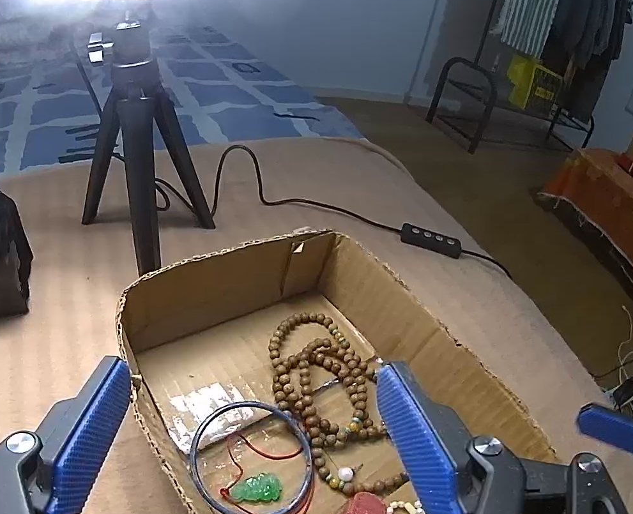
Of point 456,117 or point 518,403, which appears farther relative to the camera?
point 456,117

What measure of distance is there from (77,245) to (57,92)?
1.588 feet

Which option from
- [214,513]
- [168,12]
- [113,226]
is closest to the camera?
[214,513]

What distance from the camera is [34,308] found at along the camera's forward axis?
0.782 ft

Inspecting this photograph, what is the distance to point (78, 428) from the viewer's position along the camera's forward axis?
0.073 metres

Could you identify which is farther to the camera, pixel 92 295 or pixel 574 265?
pixel 574 265

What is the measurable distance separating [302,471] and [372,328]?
0.117 meters

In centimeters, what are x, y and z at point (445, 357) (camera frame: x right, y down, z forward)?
(8.6, 6.5, 24.3)

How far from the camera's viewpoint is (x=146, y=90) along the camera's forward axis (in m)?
0.223

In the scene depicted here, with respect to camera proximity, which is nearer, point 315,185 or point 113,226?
point 113,226

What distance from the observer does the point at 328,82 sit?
1.785m

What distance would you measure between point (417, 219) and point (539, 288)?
82.3 cm

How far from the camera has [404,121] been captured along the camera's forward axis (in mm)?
1813

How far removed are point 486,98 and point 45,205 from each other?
1.798m

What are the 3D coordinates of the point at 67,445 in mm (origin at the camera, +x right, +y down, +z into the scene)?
(-53, 42, 66)

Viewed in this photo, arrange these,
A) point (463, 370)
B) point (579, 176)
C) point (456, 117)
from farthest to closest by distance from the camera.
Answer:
point (456, 117) → point (579, 176) → point (463, 370)

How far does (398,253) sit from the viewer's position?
1.305ft

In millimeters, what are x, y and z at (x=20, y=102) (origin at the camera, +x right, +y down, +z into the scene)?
(-517, -287, 518)

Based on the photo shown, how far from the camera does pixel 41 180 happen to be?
0.351 metres

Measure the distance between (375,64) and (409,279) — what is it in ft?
5.824

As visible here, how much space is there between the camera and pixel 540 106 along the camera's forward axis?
1.861m

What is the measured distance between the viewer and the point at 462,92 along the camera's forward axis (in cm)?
209.6

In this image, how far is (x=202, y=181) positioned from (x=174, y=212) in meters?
0.064
